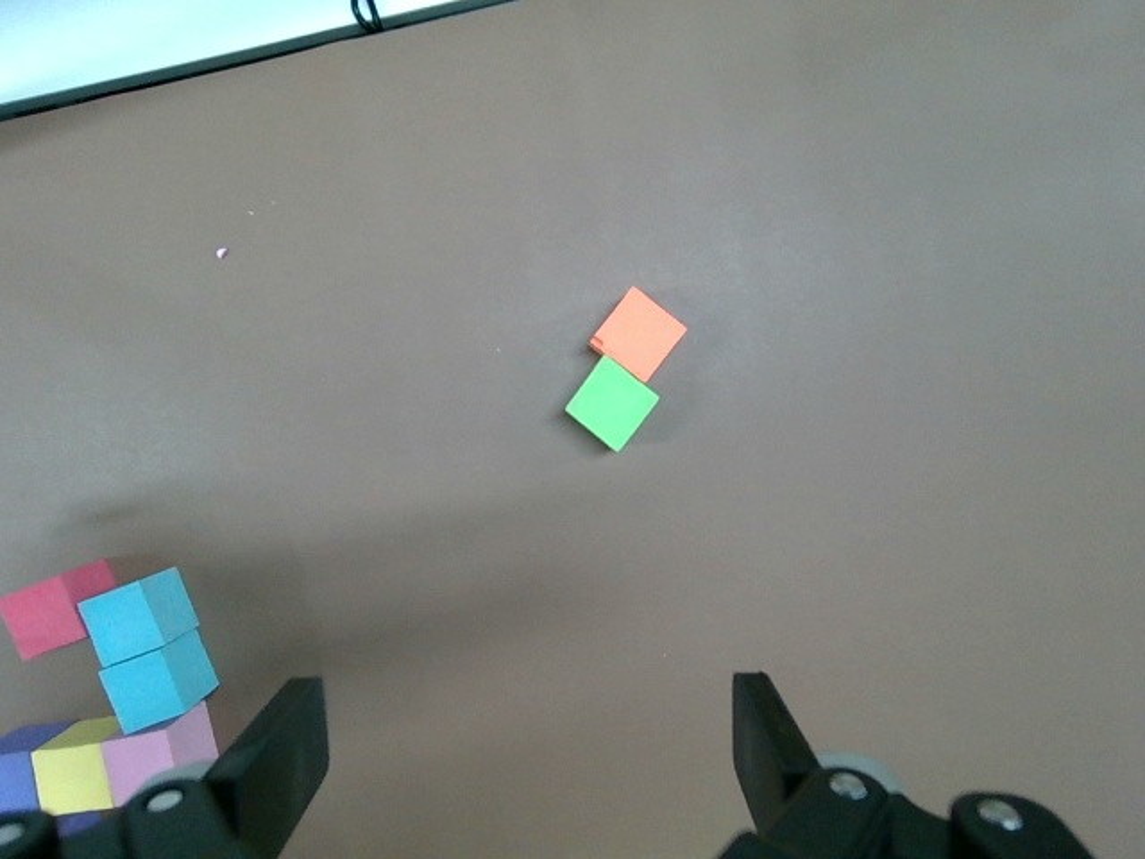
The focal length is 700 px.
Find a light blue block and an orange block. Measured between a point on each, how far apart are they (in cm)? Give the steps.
Light blue block: pixel (140, 616), depth ≈ 60.1 cm
Orange block: pixel (637, 335), depth ≈ 58.3 cm
Difference across the image ≈ 49.7 cm
Depth difference = 60.1 − 58.3 = 1.8 cm
Distance = √(difference across the image² + depth difference²) = √(49.7² + 1.8²) = 49.7 cm
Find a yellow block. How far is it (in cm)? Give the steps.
Pixel: (68, 768)
Opposite edges: (76, 723), (76, 811)
Size in pixels = 811 − 723 = 88 px
Actual size ≈ 7.5 cm
Distance = focal length × actual size / size in pixels = 700 × 7.5 / 88 = 59.7 cm
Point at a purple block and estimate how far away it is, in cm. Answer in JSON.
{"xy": [165, 747], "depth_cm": 60.5}
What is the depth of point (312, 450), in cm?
65.0
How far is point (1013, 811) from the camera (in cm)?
9.4
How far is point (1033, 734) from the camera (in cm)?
66.5
